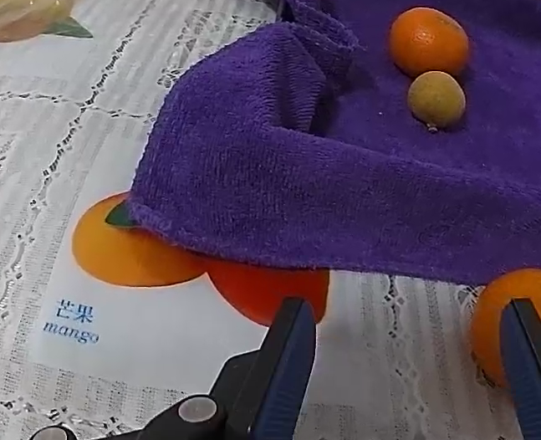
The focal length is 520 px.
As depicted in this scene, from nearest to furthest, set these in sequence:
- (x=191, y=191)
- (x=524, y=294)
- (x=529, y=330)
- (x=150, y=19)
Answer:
(x=529, y=330) → (x=524, y=294) → (x=191, y=191) → (x=150, y=19)

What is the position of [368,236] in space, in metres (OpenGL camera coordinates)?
(0.031, -0.005, -0.162)

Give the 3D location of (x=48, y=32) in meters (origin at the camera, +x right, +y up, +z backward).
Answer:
(-0.117, 0.089, -0.231)

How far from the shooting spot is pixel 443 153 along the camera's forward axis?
0.210 metres

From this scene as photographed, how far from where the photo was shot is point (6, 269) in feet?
0.483

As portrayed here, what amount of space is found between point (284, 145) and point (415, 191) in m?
0.042

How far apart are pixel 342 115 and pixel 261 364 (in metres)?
0.144

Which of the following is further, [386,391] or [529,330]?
[386,391]

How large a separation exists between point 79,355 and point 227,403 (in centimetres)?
6.9

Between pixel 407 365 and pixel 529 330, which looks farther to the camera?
pixel 407 365

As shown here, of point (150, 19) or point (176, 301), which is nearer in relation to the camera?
point (176, 301)

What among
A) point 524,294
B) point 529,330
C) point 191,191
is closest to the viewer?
point 529,330

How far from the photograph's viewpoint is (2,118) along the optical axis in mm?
188

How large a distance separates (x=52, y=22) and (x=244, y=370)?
0.726ft

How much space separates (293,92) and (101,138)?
7.6 centimetres

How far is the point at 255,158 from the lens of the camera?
0.151 metres

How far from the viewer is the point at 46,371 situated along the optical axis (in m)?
0.129

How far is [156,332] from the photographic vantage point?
0.143 m

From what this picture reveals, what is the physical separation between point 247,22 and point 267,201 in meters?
0.149

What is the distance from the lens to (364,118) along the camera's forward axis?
21.6cm

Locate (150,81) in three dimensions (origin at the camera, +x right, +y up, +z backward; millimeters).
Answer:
(-54, 58, -217)

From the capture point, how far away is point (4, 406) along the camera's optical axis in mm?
120

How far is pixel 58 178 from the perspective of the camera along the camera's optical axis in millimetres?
173
